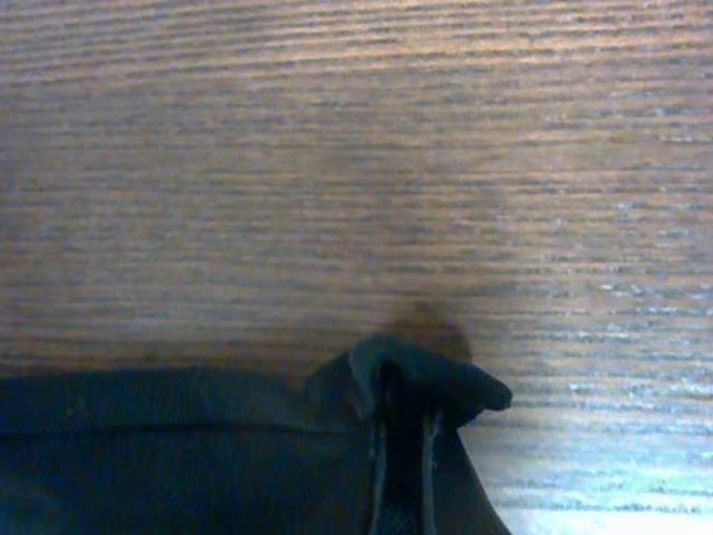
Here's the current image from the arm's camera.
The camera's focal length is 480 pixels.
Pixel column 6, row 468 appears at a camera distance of 12 cm.
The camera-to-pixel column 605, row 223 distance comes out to 9 cm.
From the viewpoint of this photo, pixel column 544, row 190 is 9 cm away.
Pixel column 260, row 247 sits 11 cm from the camera.
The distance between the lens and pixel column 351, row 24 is 10 cm.
